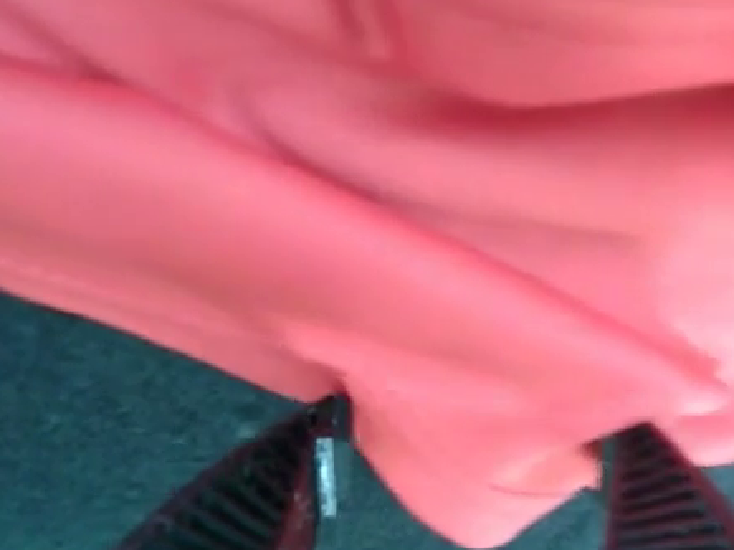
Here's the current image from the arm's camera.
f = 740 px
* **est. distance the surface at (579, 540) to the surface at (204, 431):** 7 centimetres
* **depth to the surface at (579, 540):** 14 centimetres
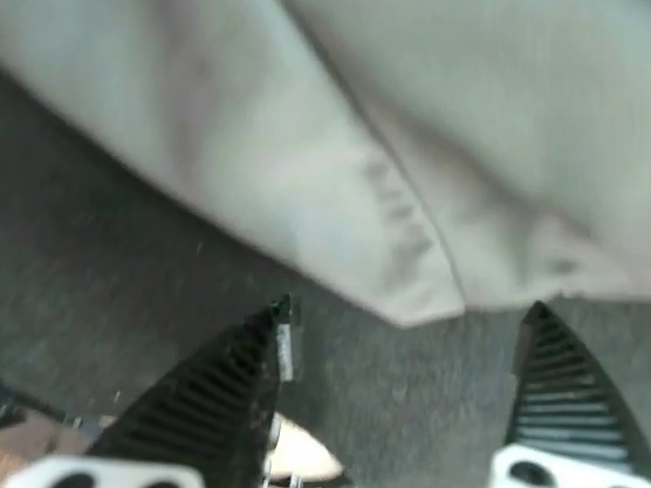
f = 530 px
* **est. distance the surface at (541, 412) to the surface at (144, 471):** 8 centimetres
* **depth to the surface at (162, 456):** 10 centimetres
